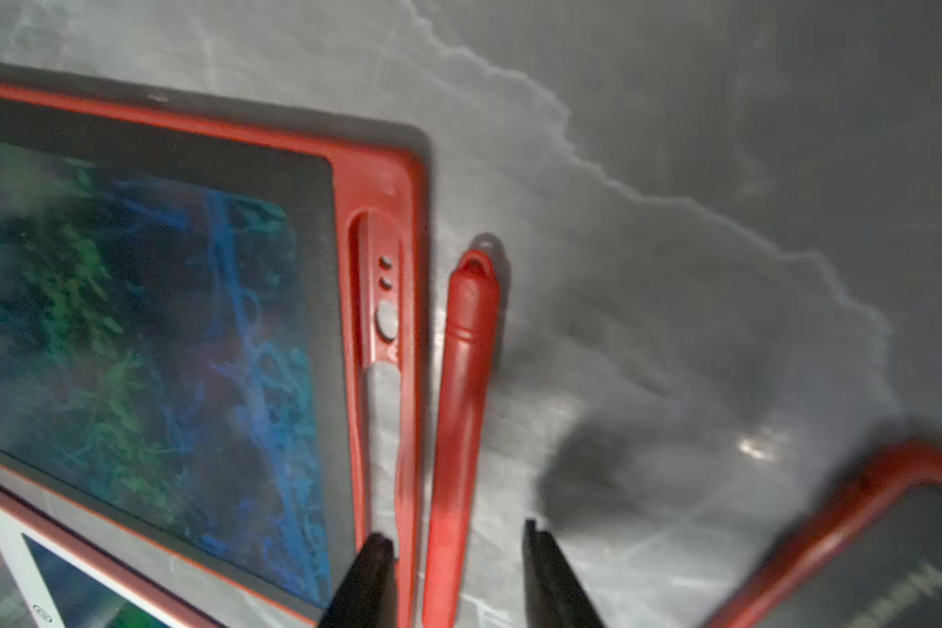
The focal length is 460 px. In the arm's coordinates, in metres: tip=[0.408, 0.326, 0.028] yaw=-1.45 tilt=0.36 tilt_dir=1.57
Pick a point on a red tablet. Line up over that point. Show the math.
Red tablet: at (916, 607)
Where the gripper would land: (434, 564)
Gap right in the picture: about 0.078 m
Gap up in the picture: about 0.014 m (measured parallel to the ground, though from here the point appears below the landing spot)
Picture right, in the arm's axes = (cos(yaw), sin(yaw)) = (cos(-1.45), sin(-1.45)) = (0.121, -0.993)
Picture up, in the arm's axes = (-sin(yaw), cos(yaw)) = (0.993, 0.121)
Move = gap right * picture right + gap up * picture up = 0.078 * (0.121, -0.993) + 0.014 * (0.993, 0.121) = (0.023, -0.076) m
Goal = tip + move = (0.408, 0.326) + (0.023, -0.076) = (0.431, 0.250) m
Distance to move = sqrt(0.023^2 + (-0.076)^2) = 0.079 m
Lined up to begin with (within 0.02 m)? 0.079 >= 0.02, so no
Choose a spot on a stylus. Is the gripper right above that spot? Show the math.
Stylus: at (473, 284)
Where the gripper would land: (434, 564)
Gap right in the picture: about 0.004 m
Gap up in the picture: about 0.056 m
Picture right, in the arm's axes = (cos(yaw), sin(yaw)) = (cos(-1.45), sin(-1.45)) = (0.121, -0.993)
Picture up, in the arm's axes = (-sin(yaw), cos(yaw)) = (0.993, 0.121)
Move = gap right * picture right + gap up * picture up = 0.004 * (0.121, -0.993) + 0.056 * (0.993, 0.121) = (0.056, 0.003) m
Goal = tip + move = (0.408, 0.326) + (0.056, 0.003) = (0.464, 0.329) m
Distance to move = sqrt(0.056^2 + 0.003^2) = 0.056 m
Lined up (within 0.02 m)? 0.056 >= 0.02, so no
